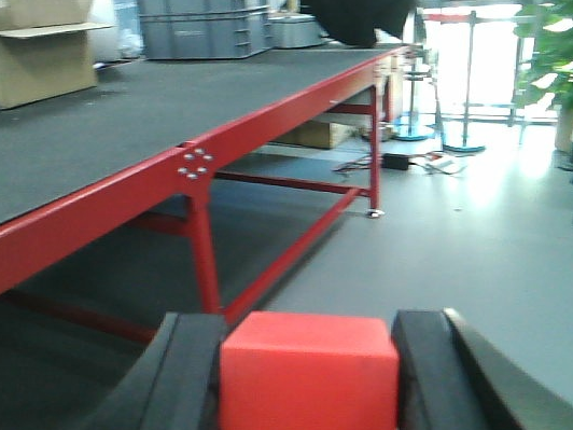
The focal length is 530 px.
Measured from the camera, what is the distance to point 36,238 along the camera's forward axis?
951mm

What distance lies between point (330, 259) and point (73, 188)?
140.5 cm

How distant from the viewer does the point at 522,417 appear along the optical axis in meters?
0.075

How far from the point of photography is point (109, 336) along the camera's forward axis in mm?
1902

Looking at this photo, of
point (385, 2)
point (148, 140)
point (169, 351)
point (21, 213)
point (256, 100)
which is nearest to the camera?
point (169, 351)

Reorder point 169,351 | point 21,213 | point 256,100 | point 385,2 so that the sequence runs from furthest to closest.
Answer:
point 385,2, point 256,100, point 21,213, point 169,351

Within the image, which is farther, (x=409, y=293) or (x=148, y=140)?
(x=409, y=293)

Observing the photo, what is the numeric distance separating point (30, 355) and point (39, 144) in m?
0.834

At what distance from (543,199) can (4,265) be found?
8.341 ft

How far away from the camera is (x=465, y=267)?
2.139 m

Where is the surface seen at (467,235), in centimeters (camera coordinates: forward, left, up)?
(240.9, -82.3, -9.2)

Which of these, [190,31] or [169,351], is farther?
[190,31]

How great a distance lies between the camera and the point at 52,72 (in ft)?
6.428

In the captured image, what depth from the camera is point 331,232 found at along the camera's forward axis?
2.543 metres

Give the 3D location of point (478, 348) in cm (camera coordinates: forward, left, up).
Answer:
(9.6, -3.5, -2.4)

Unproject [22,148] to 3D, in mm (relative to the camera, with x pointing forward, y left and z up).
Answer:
(1345, 650, 166)

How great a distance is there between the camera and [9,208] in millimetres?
971

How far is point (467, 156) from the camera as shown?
3428mm

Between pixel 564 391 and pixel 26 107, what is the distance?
6.139 ft

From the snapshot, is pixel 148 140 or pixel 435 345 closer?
pixel 435 345

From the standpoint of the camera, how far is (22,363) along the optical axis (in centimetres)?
179.7

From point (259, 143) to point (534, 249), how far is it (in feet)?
4.417

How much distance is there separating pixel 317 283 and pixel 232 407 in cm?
203.6
